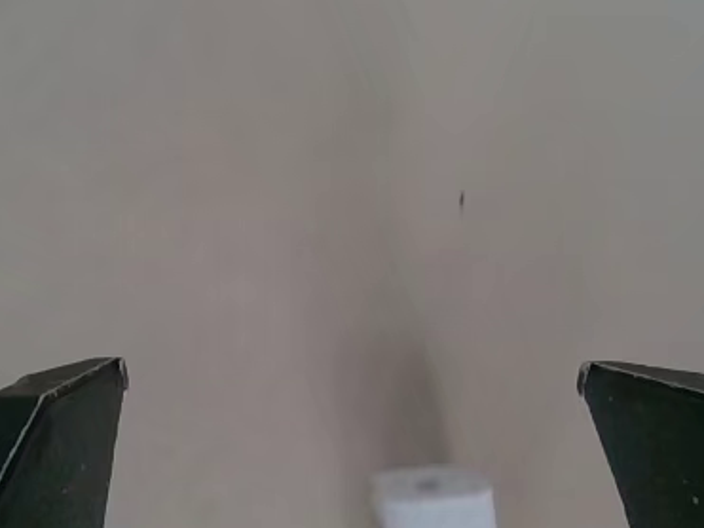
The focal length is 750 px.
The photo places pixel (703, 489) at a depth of 3in.
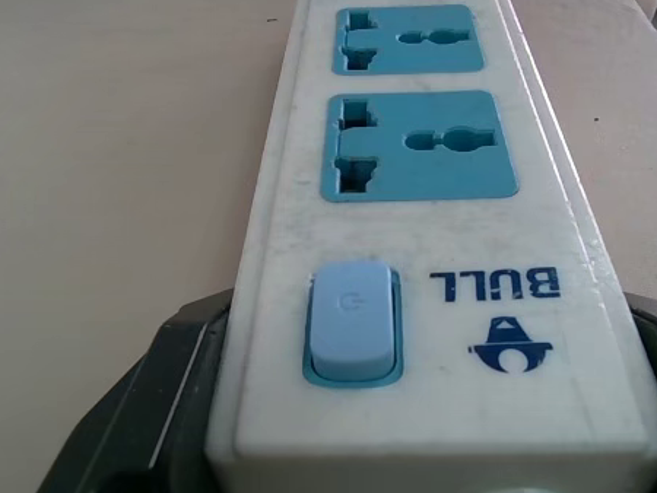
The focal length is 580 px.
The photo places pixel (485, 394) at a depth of 3in.
